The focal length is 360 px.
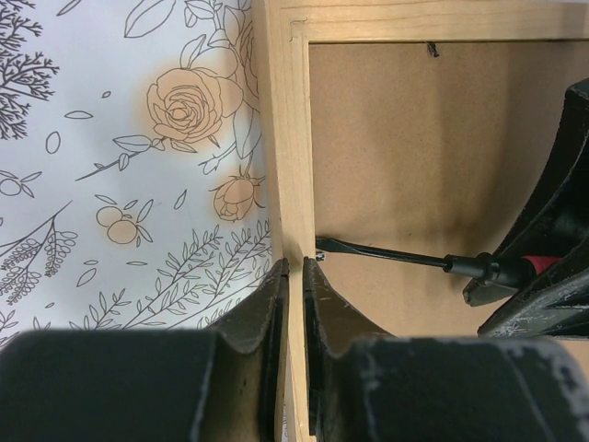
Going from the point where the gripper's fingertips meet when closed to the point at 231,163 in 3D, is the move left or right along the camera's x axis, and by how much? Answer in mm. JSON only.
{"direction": "left", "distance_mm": 25}

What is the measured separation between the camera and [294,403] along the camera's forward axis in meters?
0.19

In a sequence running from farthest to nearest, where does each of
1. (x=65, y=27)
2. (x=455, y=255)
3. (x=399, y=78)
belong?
(x=455, y=255)
(x=399, y=78)
(x=65, y=27)

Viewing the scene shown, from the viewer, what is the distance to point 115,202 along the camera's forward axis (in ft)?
0.43

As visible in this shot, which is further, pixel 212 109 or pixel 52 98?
pixel 212 109

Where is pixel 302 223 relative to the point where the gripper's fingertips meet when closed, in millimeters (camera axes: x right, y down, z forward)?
(3, -19, 0)

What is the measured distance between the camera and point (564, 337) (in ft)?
0.58

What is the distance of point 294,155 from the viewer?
0.14 m

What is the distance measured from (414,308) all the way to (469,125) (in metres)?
0.10

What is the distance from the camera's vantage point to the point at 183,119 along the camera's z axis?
0.430 feet

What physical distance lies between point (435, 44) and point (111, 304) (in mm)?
176

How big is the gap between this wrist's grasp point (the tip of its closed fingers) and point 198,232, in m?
0.04

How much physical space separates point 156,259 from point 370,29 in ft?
0.41

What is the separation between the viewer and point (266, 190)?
153 millimetres

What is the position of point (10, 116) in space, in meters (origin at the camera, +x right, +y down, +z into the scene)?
(-0.090, -0.033, 0.111)

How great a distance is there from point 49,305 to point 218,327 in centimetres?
9.3

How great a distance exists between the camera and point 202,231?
0.15 m

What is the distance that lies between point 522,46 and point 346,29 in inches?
3.96

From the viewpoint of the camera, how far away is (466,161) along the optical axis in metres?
0.19

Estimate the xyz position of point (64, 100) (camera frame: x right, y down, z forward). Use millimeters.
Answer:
(-76, -39, 115)

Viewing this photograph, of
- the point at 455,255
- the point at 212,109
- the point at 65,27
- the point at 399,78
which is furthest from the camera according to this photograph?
the point at 455,255

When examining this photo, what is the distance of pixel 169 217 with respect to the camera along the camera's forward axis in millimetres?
141

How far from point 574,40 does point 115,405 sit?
245 mm

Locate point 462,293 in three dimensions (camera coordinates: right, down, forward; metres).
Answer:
(0.098, 0.043, 0.217)

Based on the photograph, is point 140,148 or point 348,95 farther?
point 348,95

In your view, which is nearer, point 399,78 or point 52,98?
point 52,98

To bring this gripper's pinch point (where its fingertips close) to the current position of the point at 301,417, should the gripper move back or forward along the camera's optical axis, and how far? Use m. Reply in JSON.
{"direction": "forward", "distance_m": 0.044}
